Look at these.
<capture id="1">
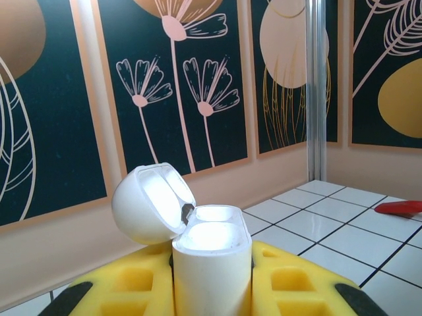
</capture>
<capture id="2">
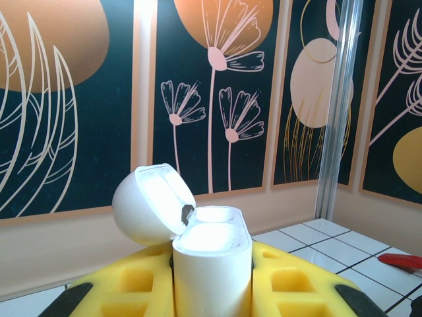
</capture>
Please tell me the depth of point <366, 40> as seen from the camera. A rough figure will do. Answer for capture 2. Roughly 73 cm.
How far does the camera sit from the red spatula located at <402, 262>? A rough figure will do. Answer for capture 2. Around 54 cm.
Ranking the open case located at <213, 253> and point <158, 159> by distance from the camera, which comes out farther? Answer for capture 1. Point <158, 159> sits farther back.
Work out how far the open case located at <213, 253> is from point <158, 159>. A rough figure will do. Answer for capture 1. I'd say 47 cm.
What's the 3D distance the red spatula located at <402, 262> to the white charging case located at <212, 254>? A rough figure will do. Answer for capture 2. roughly 65 cm
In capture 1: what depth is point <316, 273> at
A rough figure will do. Looks like 7 cm.
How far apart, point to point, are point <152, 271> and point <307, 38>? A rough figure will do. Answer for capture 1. I'd say 82 cm.
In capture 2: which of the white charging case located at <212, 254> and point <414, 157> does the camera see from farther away That's point <414, 157>.
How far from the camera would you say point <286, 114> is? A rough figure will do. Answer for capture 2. I'd estimate 70 cm.
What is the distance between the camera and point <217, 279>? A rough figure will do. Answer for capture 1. 7 cm, roughly.
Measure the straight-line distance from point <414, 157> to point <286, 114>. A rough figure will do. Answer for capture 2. It's about 33 cm.
